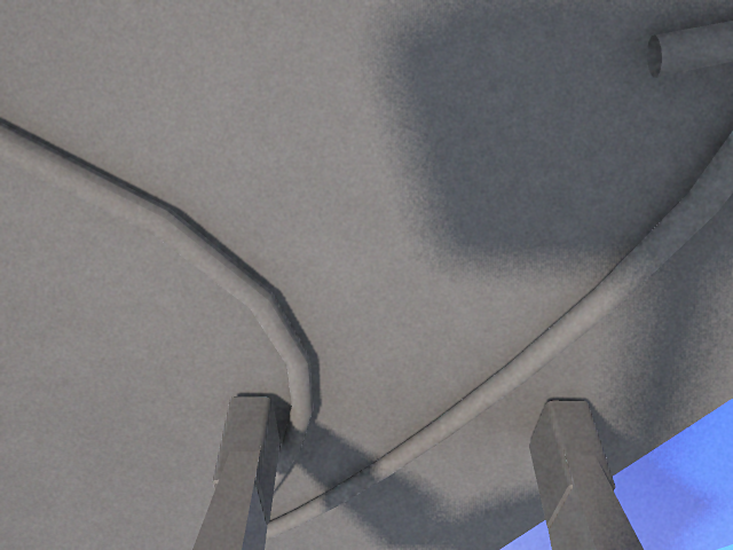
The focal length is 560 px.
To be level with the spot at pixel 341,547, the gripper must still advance 0.6 cm.
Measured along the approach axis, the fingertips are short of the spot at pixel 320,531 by 0.5 cm.
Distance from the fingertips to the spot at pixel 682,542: 12.6 cm.
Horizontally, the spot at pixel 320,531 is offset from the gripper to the left.
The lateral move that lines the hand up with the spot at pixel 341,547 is 1.8 cm to the left.
